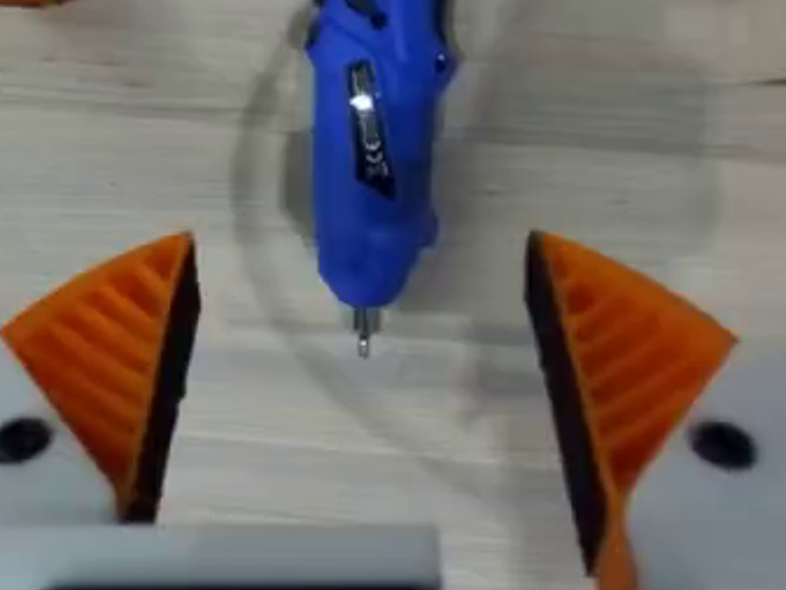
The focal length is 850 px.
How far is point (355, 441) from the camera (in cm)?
38.6
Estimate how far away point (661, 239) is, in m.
0.356
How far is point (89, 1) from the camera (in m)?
0.348
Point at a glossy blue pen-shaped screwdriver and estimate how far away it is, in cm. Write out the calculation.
Pixel: (376, 85)
Opposite edges: (313, 81), (448, 81)
Span in the image = 448 - 313 = 135 px
Actual span ≈ 5.0 cm
Depth = focal length × actual span / span in the image = 850 × 5.0 / 135 = 31.5 cm
